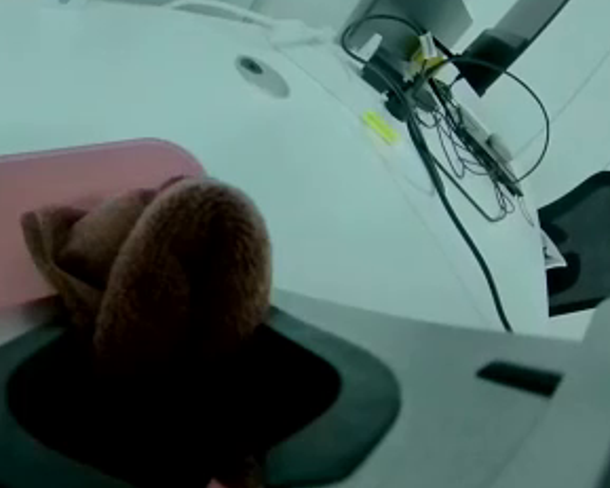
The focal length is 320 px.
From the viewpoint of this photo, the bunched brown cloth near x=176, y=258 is seventy millimetres away.
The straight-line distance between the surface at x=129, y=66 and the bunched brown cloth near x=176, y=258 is one hundred ninety-two millimetres.
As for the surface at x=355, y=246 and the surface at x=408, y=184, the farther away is the surface at x=408, y=184.
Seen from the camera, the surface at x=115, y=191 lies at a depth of one hundred thirty-three millimetres.
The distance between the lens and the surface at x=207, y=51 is two hundred fifty-eight millimetres.
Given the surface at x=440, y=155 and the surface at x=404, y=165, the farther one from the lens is the surface at x=440, y=155.
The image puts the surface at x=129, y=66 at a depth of one hundred seventy-eight millimetres.
